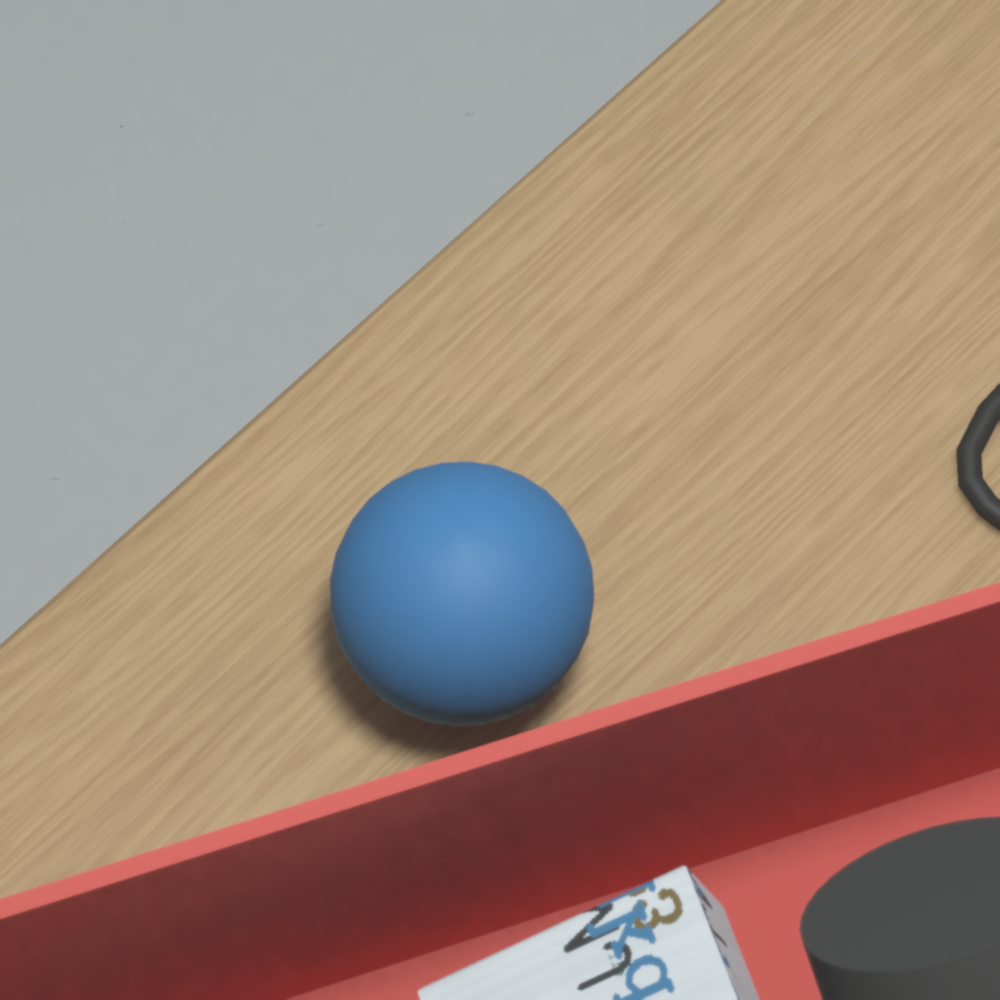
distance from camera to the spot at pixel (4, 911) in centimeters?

Roughly 83.4 centimeters from the viewpoint.

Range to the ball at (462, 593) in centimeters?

Maybe 92.9 centimeters.

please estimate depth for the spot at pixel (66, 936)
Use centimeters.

Somewhere near 85.7 centimeters.

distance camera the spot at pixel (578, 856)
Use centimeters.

Its depth is about 92.6 centimeters.

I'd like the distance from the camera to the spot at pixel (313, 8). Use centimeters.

I'd estimate 195.2 centimeters.

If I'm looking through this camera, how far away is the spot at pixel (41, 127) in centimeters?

It's about 192.1 centimeters away.

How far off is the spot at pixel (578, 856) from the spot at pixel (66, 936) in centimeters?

About 13.6 centimeters apart.

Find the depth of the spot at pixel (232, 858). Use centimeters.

Approximately 84.9 centimeters.

